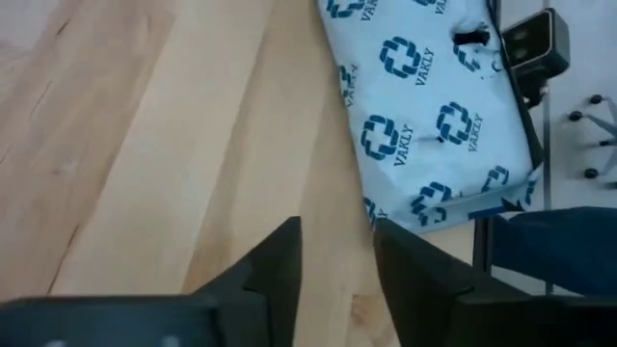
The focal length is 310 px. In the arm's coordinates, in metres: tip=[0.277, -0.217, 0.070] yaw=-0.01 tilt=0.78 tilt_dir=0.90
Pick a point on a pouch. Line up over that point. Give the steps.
Pouch: pixel (423, 106)
Spot straight below the gripper: (268, 237)
Gap right in the image ≈ 0.075 m
Gap up in the image ≈ 0.075 m
Image right, in the arm's axes = (cos(yaw), sin(yaw)) = (cos(-0.01), sin(-0.01)) = (1.000, -0.010)
Image up, in the arm's axes = (-sin(yaw), cos(yaw)) = (0.010, 1.000)
Move = gap right × image right + gap up × image up = 0.075 × (1.000, -0.010) + 0.075 × (0.010, 1.000) = (0.076, 0.074) m
Goal = tip + move = (0.277, -0.217) + (0.076, 0.074) = (0.353, -0.143) m
Distance to move = √(0.076² + 0.074²) = 0.106 m
Already lined up (within 0.02 m)? 0.106 ≥ 0.02, so no
